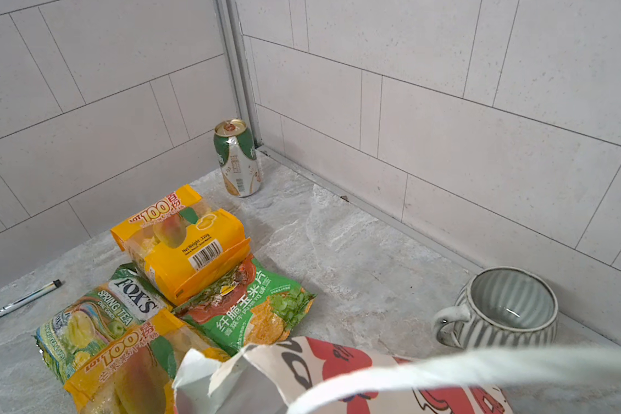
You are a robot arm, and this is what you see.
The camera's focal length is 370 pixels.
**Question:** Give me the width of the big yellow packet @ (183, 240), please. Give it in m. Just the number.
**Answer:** 0.135

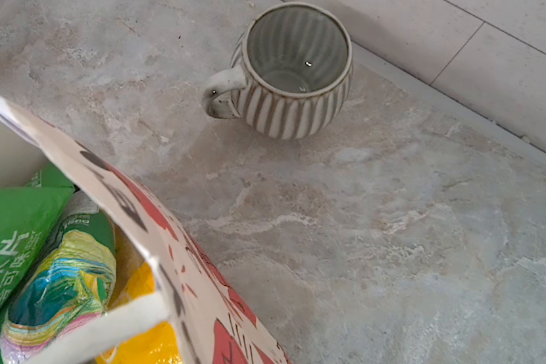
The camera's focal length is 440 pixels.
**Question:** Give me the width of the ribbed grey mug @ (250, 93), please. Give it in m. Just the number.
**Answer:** 0.092

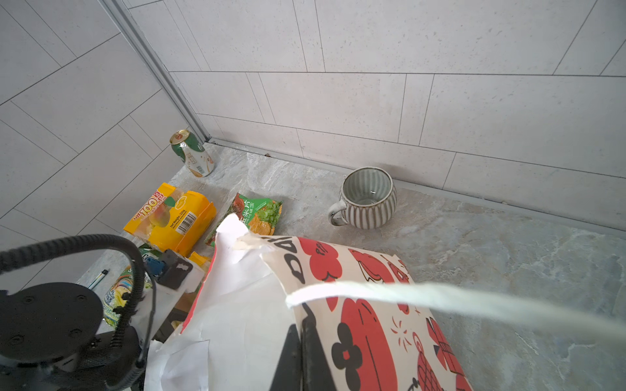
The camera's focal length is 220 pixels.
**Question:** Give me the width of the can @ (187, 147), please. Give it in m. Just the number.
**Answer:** 0.062

